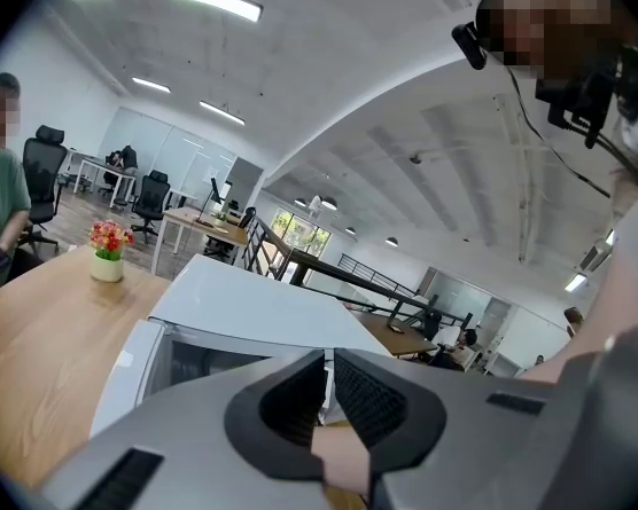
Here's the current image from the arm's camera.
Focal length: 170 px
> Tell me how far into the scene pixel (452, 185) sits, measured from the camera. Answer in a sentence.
In camera coordinates, pixel (452, 185) has a depth of 277 cm.
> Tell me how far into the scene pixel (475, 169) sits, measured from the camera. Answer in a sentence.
In camera coordinates, pixel (475, 169) has a depth of 206 cm.
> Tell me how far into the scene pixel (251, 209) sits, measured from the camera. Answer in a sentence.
In camera coordinates, pixel (251, 209) has a depth of 281 cm.
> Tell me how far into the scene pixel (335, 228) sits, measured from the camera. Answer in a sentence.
In camera coordinates, pixel (335, 228) has a depth of 579 cm.
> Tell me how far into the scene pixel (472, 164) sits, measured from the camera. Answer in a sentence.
In camera coordinates, pixel (472, 164) has a depth of 204 cm.
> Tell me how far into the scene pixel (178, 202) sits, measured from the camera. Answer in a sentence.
In camera coordinates, pixel (178, 202) has a depth of 351 cm.
